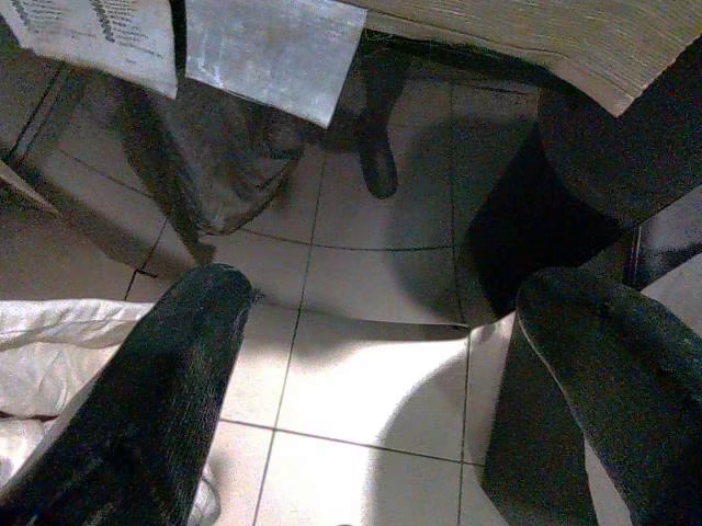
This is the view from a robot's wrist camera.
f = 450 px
What depth would a depth sensor at the camera report for the spot at pixel [532, 44]? (in inches)
7.1 inches.
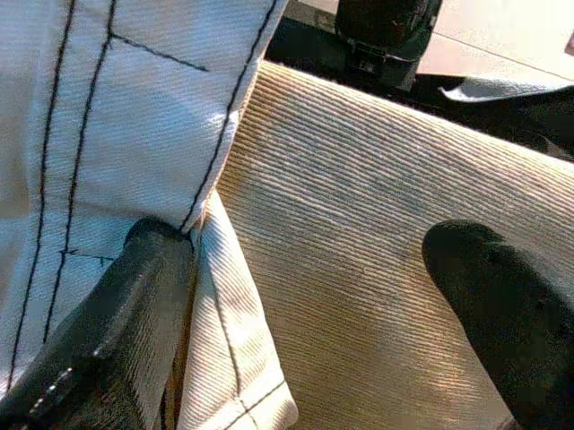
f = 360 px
What depth would a depth sensor at the camera report for the spot at pixel [361, 306]? (in inches)
4.6 inches.
